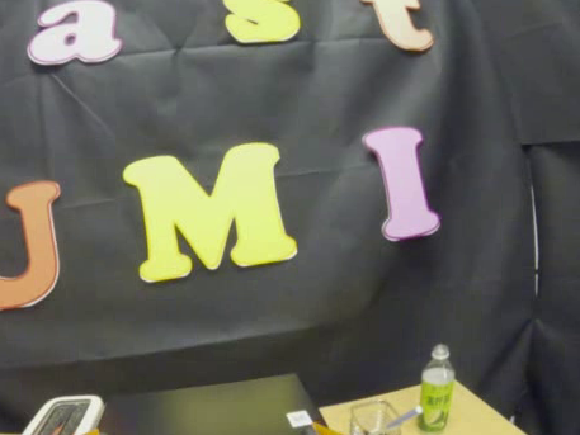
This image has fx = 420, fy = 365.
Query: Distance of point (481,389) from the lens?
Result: Approximately 1.041 m.
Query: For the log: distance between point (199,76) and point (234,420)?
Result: Looks like 0.835 m.
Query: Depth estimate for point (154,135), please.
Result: That's 0.891 m.
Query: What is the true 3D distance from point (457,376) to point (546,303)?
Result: Around 0.357 m, point to point.
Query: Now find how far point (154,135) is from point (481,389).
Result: I'd say 1.182 m.
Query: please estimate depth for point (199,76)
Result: 0.926 m from the camera.
